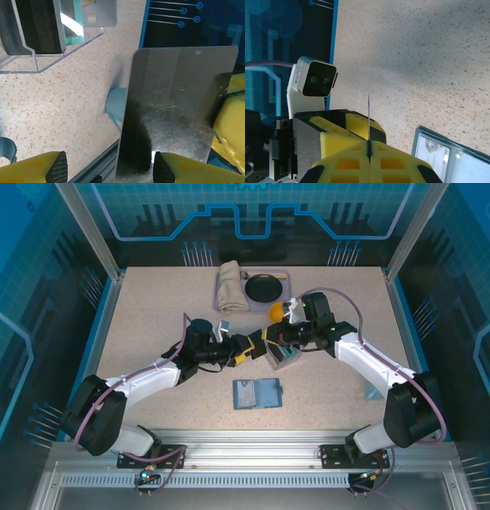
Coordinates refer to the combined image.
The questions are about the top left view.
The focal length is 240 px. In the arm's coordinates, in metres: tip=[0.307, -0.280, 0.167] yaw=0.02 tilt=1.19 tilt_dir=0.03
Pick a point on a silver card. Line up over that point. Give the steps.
Silver card: at (176, 94)
Where the gripper would land: (110, 163)
Offset right in the picture ≈ 0.022 m
Offset up in the picture ≈ 0.024 m
Picture right, in the arm's axes = (cos(yaw), sin(yaw)) = (cos(0.02), sin(0.02)) = (1.000, 0.020)
Picture up, in the arm's axes = (-sin(yaw), cos(yaw)) = (-0.020, 1.000)
Move = offset right · picture right + offset up · picture up = 0.022 · (1.000, 0.020) + 0.024 · (-0.020, 1.000) = (0.022, 0.024) m
Goal = tip + move = (0.307, -0.280) + (0.022, 0.024) = (0.329, -0.256) m
Length of the move = √(0.022² + 0.024²) = 0.033 m
Lined up to begin with (within 0.02 m)? 0.033 ≥ 0.02, so no
